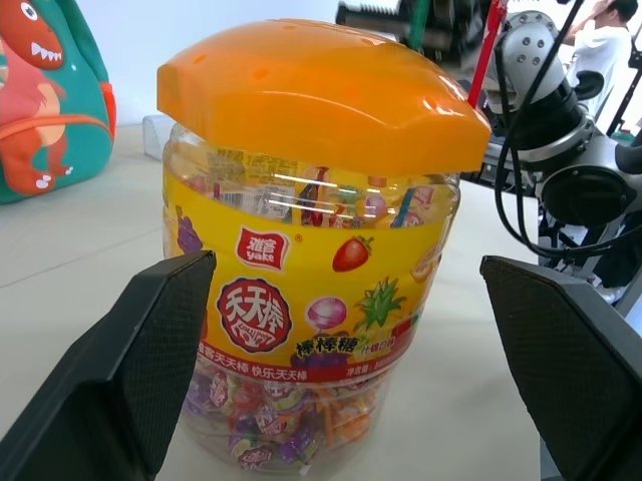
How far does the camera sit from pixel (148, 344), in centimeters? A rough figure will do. Around 6 cm
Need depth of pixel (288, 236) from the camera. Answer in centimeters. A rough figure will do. Around 12 cm
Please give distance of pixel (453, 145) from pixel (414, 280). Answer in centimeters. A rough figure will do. Around 5 cm
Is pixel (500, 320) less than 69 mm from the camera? Nope
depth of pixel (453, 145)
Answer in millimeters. Around 125 mm
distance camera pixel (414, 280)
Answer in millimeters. Around 144 mm
